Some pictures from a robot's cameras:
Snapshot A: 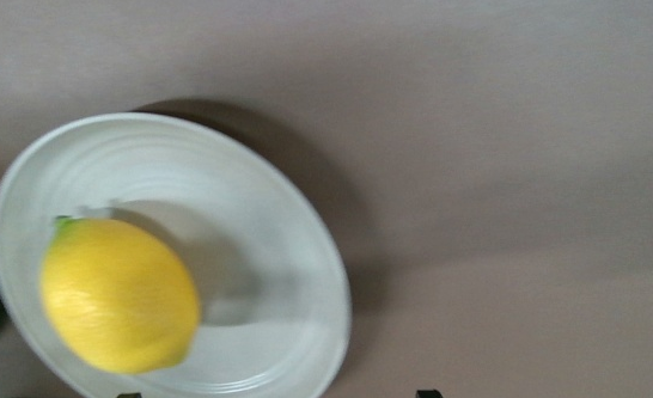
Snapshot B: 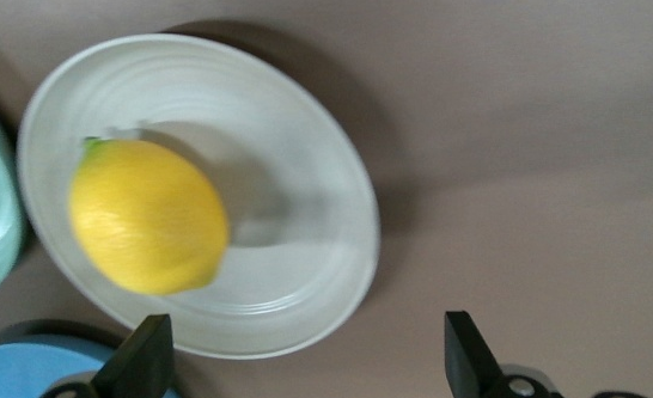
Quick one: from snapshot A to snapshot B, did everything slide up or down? Up.
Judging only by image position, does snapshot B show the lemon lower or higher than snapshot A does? Higher.
